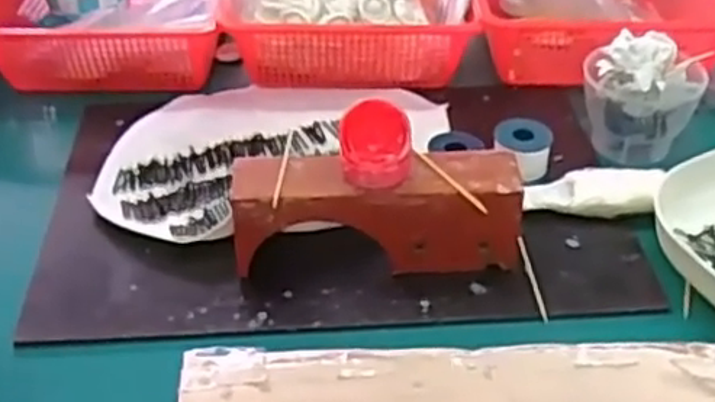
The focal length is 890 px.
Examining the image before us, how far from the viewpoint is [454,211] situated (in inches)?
16.04

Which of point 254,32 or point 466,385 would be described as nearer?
point 466,385

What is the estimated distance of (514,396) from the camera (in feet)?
1.147

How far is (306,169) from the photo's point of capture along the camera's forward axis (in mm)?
415

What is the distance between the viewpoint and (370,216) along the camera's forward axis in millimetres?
407

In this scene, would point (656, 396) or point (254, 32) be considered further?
point (254, 32)

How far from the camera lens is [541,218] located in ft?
1.524

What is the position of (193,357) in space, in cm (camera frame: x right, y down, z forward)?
(-6.7, 6.4, 36.3)

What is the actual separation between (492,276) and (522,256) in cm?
2.0

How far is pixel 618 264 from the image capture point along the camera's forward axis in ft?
1.432

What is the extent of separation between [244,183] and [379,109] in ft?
0.229

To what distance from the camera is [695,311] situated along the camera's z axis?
16.35 inches

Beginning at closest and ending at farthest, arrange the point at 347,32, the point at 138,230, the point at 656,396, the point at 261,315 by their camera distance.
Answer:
1. the point at 656,396
2. the point at 261,315
3. the point at 138,230
4. the point at 347,32

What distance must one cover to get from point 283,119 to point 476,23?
128 millimetres

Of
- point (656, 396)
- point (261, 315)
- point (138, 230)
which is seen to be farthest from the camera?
point (138, 230)

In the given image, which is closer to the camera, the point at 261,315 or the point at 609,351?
the point at 609,351

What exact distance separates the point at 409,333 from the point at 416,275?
3.7 cm

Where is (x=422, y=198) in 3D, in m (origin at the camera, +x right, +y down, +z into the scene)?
(0.029, -0.001, 0.404)

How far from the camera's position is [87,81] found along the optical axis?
1.845 ft

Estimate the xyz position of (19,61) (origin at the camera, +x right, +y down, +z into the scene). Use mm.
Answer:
(-210, -86, 542)

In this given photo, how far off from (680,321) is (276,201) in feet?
0.623

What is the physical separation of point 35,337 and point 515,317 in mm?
216

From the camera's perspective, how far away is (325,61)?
54.2 centimetres
